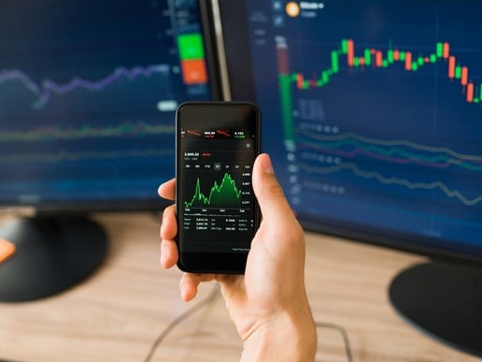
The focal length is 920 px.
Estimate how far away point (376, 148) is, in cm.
81.3
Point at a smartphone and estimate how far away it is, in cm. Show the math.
Location: (215, 184)
Edge pixels: (213, 272), (219, 102)
Span in the image = √((219 − 213)² + (272 − 102)²) = 170 px
Actual span ≈ 14.7 cm
Distance = focal length × actual span ÷ span in the image = 920 × 14.7 ÷ 170 = 79.6 cm
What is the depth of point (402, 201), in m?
0.823
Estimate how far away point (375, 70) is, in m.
0.782
